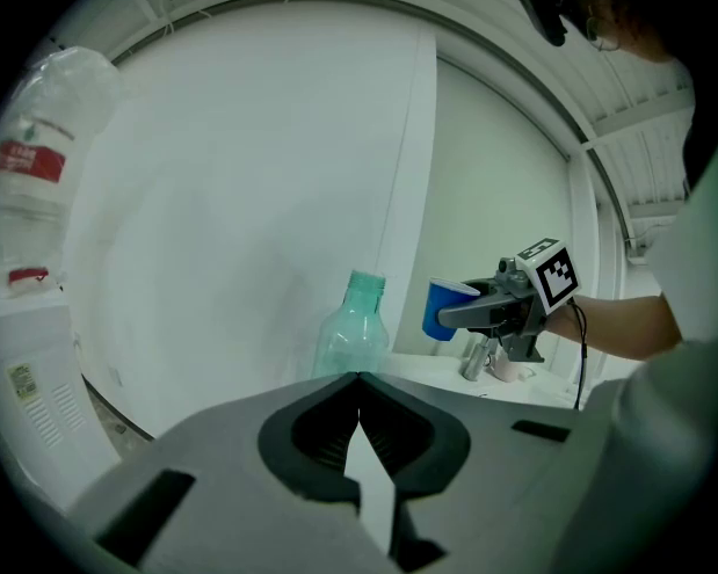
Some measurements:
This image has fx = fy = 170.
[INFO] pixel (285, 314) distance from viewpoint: 15.6 in
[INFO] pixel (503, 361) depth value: 17.5 in
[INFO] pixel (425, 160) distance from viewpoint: 16.1 in
